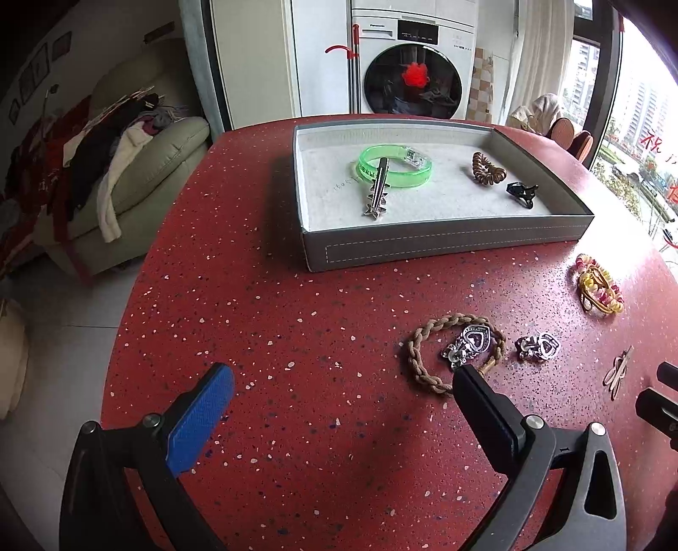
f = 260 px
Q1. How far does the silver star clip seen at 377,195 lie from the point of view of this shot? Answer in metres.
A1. Maybe 0.202 meters.

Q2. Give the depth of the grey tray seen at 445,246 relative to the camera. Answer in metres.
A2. Roughly 0.170 meters from the viewpoint.

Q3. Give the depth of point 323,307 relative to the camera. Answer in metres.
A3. Maybe 0.158 meters.

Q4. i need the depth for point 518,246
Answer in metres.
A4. The camera is 0.185 meters from point 518,246.

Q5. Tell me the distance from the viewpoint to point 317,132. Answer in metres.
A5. Depth: 0.275 meters.

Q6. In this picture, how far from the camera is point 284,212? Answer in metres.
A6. 0.218 meters from the camera.

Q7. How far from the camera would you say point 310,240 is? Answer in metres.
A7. Somewhere near 0.148 meters.

